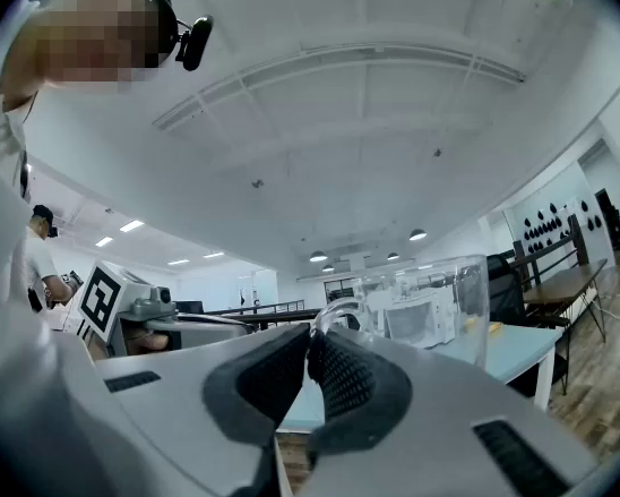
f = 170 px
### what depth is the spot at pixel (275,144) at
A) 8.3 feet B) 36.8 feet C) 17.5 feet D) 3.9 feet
A

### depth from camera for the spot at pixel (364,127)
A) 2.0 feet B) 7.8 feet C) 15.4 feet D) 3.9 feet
B

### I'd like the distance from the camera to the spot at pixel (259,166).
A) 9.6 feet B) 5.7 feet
A

